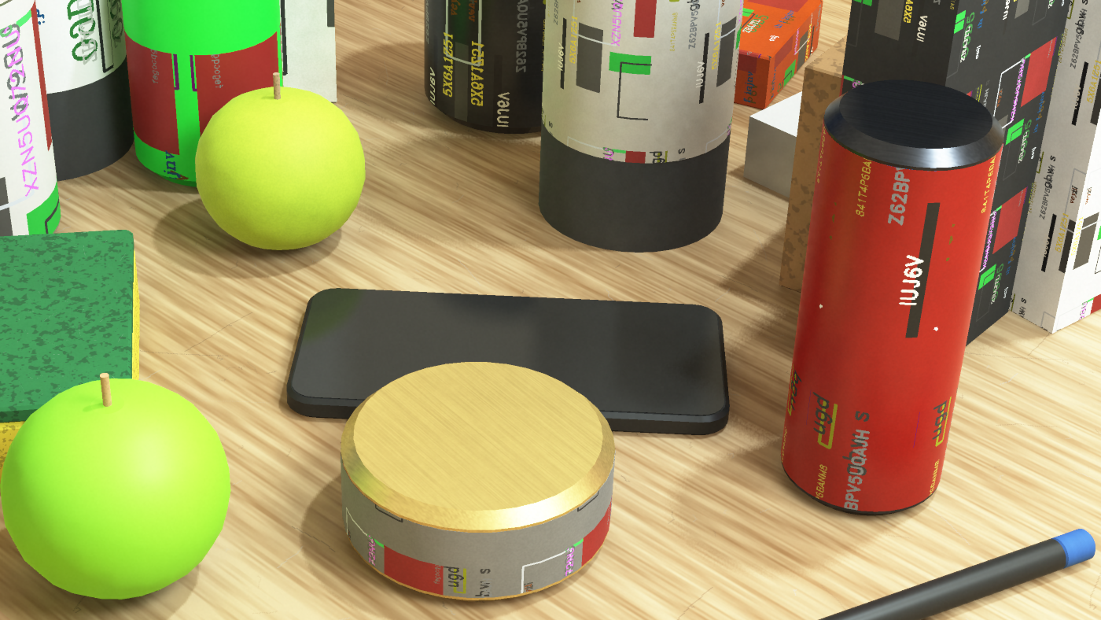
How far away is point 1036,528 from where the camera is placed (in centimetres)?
60.8

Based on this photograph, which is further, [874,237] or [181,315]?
[181,315]

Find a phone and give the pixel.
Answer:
[554,337]

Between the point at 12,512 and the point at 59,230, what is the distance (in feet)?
0.745

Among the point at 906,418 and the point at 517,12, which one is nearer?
the point at 906,418

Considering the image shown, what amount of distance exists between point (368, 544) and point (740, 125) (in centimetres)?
34.1

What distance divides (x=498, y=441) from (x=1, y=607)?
0.511 ft

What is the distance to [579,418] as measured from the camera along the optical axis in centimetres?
59.0

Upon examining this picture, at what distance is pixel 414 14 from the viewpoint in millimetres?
929

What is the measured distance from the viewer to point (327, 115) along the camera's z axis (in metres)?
0.714

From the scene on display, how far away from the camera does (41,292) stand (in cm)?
64.5

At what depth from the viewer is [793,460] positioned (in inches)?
24.14

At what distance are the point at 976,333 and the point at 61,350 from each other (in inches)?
12.92

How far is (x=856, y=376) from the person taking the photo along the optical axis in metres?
0.578

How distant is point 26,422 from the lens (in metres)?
0.551

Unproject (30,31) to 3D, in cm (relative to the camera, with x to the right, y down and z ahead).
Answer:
(-19.0, -10.1, 68.7)

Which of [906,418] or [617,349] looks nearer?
[906,418]

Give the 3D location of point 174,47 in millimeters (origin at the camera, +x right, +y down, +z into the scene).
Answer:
(-147, -102, 736)
